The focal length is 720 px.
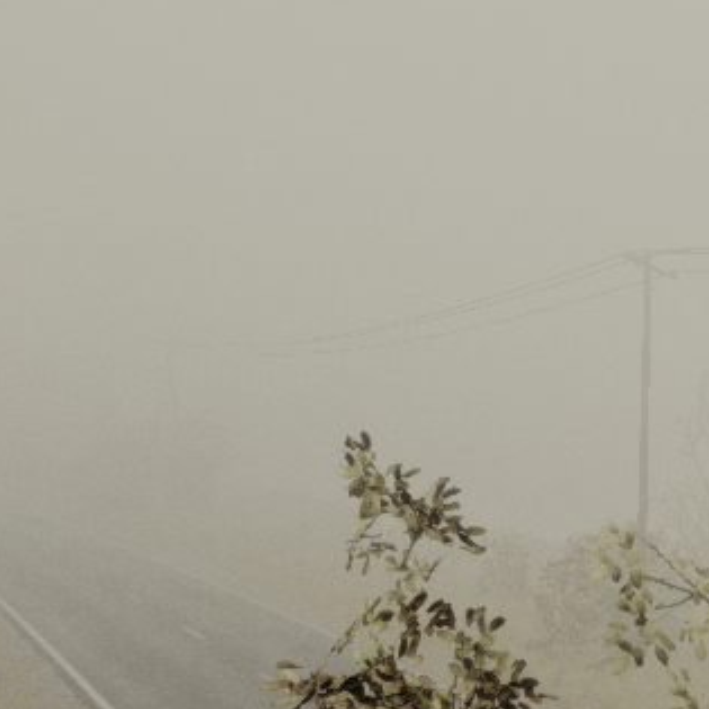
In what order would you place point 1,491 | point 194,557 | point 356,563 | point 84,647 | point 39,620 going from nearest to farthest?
point 84,647 < point 39,620 < point 356,563 < point 194,557 < point 1,491

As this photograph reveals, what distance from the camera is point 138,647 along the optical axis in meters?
21.0

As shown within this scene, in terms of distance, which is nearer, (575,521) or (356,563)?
(356,563)

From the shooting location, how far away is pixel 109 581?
28.9 meters

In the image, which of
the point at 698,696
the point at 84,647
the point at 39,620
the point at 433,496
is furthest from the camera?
the point at 39,620

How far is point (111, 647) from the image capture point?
2109cm

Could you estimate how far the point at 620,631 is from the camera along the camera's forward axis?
3967mm

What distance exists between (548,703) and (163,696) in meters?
9.10

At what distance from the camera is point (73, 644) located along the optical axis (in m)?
21.4

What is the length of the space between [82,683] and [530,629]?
13.1 meters

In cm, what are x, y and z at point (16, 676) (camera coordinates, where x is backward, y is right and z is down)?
(-1939, -815, 785)

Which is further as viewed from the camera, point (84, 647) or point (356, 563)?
point (356, 563)

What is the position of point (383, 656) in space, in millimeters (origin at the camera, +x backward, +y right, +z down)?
(-4438, 208, 1775)

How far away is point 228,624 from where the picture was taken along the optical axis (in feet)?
76.9

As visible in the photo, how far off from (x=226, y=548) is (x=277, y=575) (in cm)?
791

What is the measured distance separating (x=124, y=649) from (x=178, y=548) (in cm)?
1742

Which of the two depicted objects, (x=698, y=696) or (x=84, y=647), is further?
(x=84, y=647)
